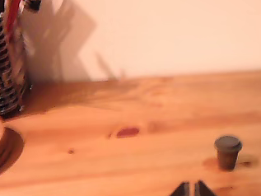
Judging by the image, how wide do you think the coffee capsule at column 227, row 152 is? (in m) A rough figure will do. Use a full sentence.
The width across the coffee capsule at column 227, row 152 works out to 0.03m.

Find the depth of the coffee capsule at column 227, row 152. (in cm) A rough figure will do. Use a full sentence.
The distance between the lens and the coffee capsule at column 227, row 152 is 48cm.

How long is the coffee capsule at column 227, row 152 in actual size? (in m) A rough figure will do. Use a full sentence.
In the real world, the longest dimension of the coffee capsule at column 227, row 152 is about 0.05m.

